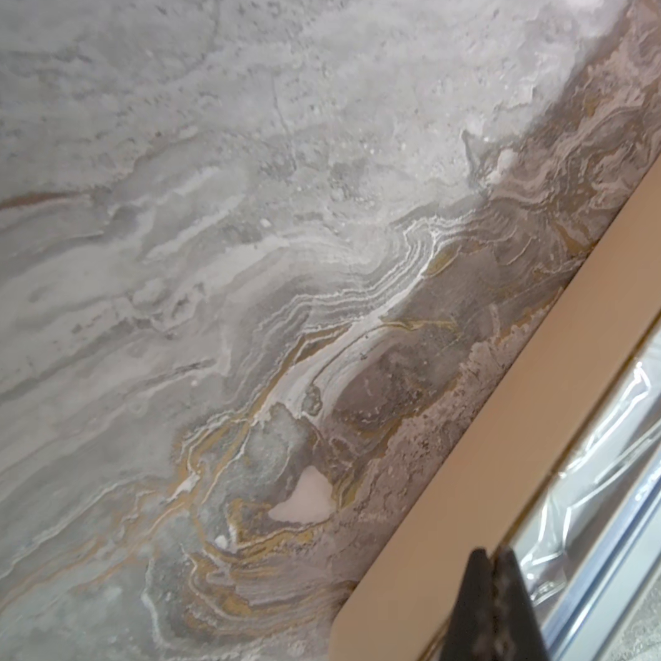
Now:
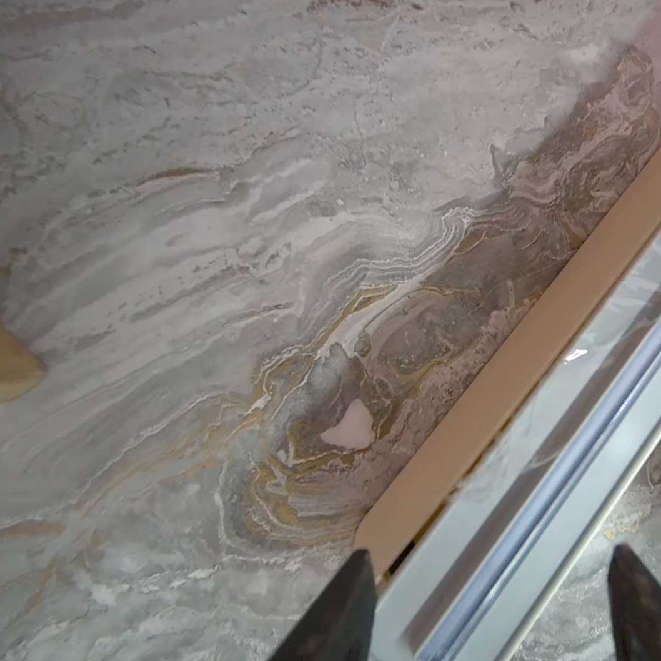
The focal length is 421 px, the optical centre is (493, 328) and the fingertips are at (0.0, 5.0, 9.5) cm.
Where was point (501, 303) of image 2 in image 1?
[483, 334]
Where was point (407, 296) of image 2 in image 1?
[364, 336]
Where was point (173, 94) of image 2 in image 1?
[4, 85]
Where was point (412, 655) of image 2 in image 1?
out of view
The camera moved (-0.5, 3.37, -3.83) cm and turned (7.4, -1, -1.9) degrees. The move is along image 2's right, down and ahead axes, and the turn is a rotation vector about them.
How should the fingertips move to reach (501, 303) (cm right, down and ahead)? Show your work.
Same point in image 1: (483, 334)
Lens distortion: small
Corrected for the turn = (483, 334) rotated by (-7.4, 1, 1.9) degrees = (489, 389)
Parallax in y = 389 - 303 = 86 px
Pixels from centre = 389 - 328 = 61 px
Depth = (focal length · move down - pixels from centre · move ahead) / parallax = (421 · 3.37 - 61 · (-3.83)) / 86 = (1418.77 - (-233.63)) / 86 = 1652.4 / 86 = 19.2 cm
Right of the camera = (x - centre x) · depth / focal length = (501 - 493) · 19.2 / 421 = 0.4 cm
Down from the camera = (y - centre y) · depth / focal length = (303 - 328) · 19.2 / 421 = -1.1 cm
Offset = (right, down, depth) - fingertips = (0.4, -1.1, 19.2) - (0.0, 5.0, 9.5) = (0.4, -6.1, 9.7) cm
Between the fingers? no
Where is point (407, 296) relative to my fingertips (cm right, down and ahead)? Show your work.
Same point in image 1: (364, 336)
Lens distortion: small
Corrected for the turn = (364, 336) rotated by (-7.4, 1, 1.9) degrees = (370, 386)
Parallax in y = 386 - 296 = 90 px
Pixels from centre = 386 - 328 = 58 px
Depth = (focal length · move down - pixels from centre · move ahead) / parallax = (421 · 3.37 - 58 · (-3.83)) / 90 = (1418.77 - (-222.14)) / 90 = 1640.91 / 90 = 18.2 cm
Right of the camera = (x - centre x) · depth / focal length = (407 - 493) · 18.2 / 421 = -3.7 cm
Down from the camera = (y - centre y) · depth / focal length = (296 - 328) · 18.2 / 421 = -1.4 cm
Offset = (right, down, depth) - fingertips = (-3.7, -1.4, 18.2) - (0.0, 5.0, 9.5) = (-3.7, -6.4, 8.7) cm
Between the fingers? no
